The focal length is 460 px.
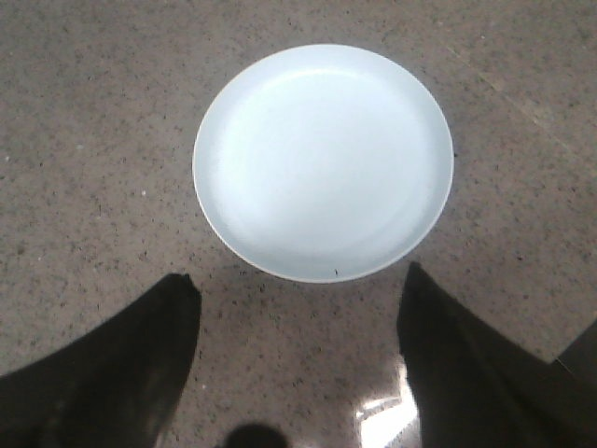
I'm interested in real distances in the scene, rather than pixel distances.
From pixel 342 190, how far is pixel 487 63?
15.5cm

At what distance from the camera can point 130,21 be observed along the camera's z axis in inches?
15.61

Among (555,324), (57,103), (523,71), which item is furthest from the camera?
(57,103)

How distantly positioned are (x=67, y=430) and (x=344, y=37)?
1.182ft

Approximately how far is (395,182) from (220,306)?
0.495ft

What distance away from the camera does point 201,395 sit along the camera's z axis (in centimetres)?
30.0

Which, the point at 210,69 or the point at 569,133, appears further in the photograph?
the point at 210,69

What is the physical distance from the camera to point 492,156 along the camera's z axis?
335 mm

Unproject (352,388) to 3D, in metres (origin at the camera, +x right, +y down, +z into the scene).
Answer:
(0.034, 0.119, 0.295)

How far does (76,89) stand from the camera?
380 mm

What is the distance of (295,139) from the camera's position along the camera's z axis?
346 millimetres

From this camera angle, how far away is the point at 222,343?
0.309m

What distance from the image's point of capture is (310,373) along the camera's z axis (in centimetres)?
29.9

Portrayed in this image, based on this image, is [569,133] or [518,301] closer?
[518,301]

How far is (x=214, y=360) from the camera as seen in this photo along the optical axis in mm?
306

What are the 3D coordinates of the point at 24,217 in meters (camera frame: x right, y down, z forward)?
(-0.207, 0.010, 0.348)

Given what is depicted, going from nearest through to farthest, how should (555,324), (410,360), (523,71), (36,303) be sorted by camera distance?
(410,360) → (555,324) → (36,303) → (523,71)

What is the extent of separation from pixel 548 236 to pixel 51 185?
36.4cm

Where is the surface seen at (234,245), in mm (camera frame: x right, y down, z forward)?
(-44, 29, 308)

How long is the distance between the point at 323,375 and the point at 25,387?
0.251 meters

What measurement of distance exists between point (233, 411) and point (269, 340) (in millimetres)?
48

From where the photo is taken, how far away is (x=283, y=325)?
1.016 feet

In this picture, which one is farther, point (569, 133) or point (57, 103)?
point (57, 103)
